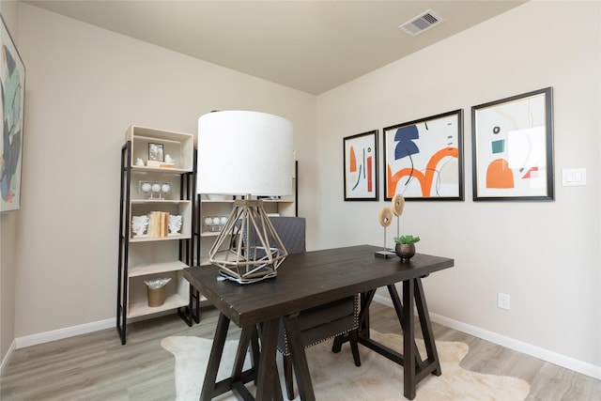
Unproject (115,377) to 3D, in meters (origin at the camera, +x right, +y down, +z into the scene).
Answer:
(-1.16, 1.11, 1.77)

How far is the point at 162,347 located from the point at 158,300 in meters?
0.44

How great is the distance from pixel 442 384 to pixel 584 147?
1.77 m

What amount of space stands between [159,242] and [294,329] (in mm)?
1994

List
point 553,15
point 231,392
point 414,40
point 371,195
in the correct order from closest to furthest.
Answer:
point 231,392 < point 553,15 < point 414,40 < point 371,195

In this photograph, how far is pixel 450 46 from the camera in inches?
101

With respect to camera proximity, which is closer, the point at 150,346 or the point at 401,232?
the point at 150,346

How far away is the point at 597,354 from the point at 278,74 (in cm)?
360

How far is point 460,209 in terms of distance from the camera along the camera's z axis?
2.49 meters

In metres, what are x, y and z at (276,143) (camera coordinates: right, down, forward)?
(-0.10, -0.24, 1.17)

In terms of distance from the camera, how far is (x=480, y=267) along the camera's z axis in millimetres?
2361

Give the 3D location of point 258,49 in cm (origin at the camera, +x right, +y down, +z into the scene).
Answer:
(-41, -148, 278)

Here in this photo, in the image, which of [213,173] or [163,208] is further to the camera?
[163,208]

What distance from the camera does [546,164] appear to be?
201 cm

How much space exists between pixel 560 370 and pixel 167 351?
2.69m

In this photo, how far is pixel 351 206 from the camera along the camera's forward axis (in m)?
3.49

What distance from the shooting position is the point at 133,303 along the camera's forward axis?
8.27 ft

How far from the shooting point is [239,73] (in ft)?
10.7

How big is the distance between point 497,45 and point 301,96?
224cm

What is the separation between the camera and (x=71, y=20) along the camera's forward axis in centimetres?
232

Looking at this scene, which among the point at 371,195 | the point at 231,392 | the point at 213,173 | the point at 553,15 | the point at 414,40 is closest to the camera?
the point at 213,173

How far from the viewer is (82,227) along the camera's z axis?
2363mm

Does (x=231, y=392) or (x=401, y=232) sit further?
(x=401, y=232)
